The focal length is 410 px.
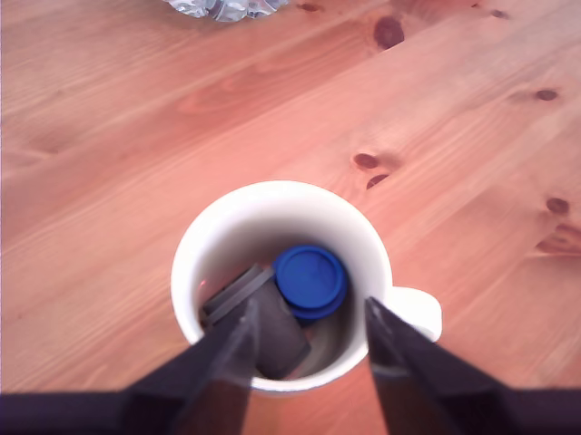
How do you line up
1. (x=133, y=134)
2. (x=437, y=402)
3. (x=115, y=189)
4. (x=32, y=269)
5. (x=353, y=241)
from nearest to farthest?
(x=437, y=402) → (x=353, y=241) → (x=32, y=269) → (x=115, y=189) → (x=133, y=134)

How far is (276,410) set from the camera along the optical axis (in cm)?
20.2

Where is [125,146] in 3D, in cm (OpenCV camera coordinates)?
(-11.1, -5.0, 27.3)

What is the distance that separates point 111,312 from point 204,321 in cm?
8.2

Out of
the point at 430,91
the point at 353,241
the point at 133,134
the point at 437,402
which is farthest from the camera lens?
the point at 430,91

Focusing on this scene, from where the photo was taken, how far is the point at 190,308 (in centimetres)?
15.2

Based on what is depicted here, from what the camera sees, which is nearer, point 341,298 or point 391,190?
point 341,298

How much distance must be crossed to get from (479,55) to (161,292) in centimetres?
30.9

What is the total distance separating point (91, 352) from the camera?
21.0 centimetres

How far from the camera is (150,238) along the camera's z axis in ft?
0.794

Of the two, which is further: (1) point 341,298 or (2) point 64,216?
(2) point 64,216

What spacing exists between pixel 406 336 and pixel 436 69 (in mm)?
289

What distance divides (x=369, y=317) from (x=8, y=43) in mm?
351

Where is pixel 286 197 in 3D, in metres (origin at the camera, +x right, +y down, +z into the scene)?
(-0.003, -0.010, 0.174)

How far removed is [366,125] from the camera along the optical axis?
296 mm

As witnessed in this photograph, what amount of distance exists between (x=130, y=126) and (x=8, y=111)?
8.4cm

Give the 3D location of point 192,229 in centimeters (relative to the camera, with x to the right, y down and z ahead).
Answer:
(-3.9, 0.3, 16.0)

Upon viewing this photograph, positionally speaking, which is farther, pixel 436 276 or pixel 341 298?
pixel 436 276

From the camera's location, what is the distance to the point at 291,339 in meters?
0.174

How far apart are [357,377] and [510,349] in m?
0.087

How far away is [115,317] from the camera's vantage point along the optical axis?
219 mm

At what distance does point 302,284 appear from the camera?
0.179m

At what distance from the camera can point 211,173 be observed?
10.51 inches
